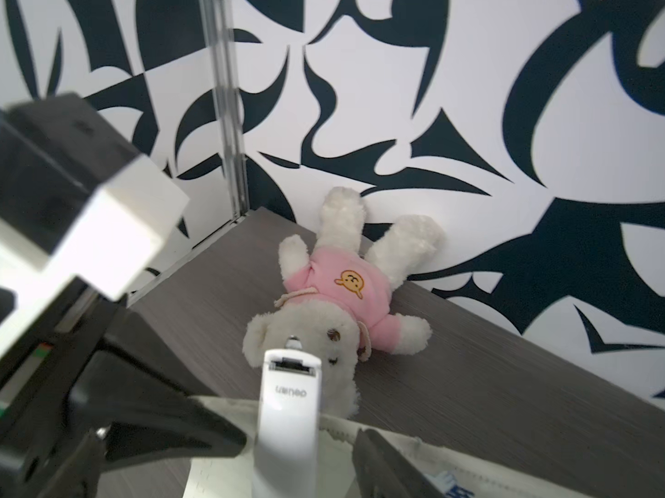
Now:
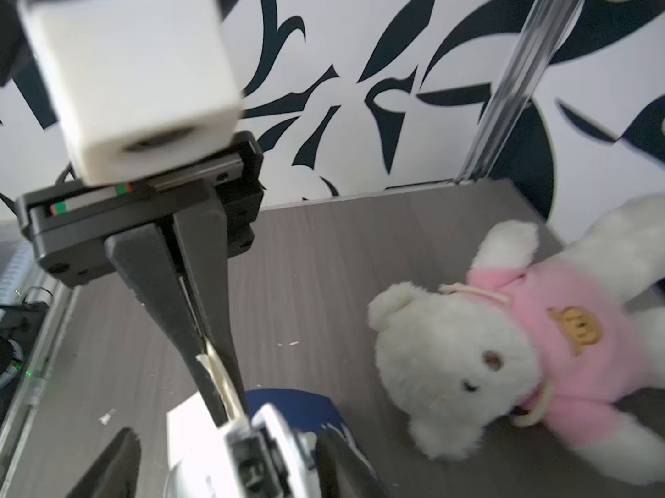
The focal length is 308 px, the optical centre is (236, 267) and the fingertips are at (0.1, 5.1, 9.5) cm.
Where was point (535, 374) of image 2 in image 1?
[355, 324]
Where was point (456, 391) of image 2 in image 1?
[329, 370]
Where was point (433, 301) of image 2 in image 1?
[279, 318]
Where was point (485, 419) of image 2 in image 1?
[351, 373]
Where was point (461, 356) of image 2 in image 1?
[318, 345]
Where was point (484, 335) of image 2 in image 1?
[320, 321]
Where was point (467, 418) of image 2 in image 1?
[344, 381]
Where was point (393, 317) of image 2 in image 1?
[263, 347]
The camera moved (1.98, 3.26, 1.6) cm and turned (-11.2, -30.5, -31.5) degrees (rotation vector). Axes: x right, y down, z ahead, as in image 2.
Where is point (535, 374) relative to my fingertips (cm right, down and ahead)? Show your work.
In image 1: (355, 324)
Lens distortion: small, but non-square pixels can throw off triangulation
Depth ≈ 23.1 cm
Right of the camera ≈ 22.5 cm
Down from the camera ≈ 7.4 cm
From the fingertips = (right, down, depth) − fingertips = (22.5, 7.4, 23.1) − (0.1, 5.1, 9.5) = (22.4, 2.3, 13.6) cm
Would the fingertips close on that exact spot? no
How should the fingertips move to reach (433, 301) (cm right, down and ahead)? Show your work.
In image 1: (279, 318)
Lens distortion: small
Without the rotation = (279, 318) rotated by (11.2, 30.5, 31.5) degrees = (440, 332)
Shift in y = 332 − 301 = 31 px
Pixels from centre = 332 − 267 = 65 px
Depth = (focal length × move down − pixels from centre × move ahead) ÷ shift = (308 × 3.26 − 65 × 1.6) ÷ 31 = (1004.08 − 104) ÷ 31 = 900.08 ÷ 31 = 29.0 cm
Right of the camera ≈ 18.7 cm
Down from the camera ≈ 3.0 cm
From the fingertips = (right, down, depth) − fingertips = (18.7, 3.0, 29.0) − (0.1, 5.1, 9.5) = (18.6, -2.1, 19.5) cm
Would the fingertips close on that exact spot? no
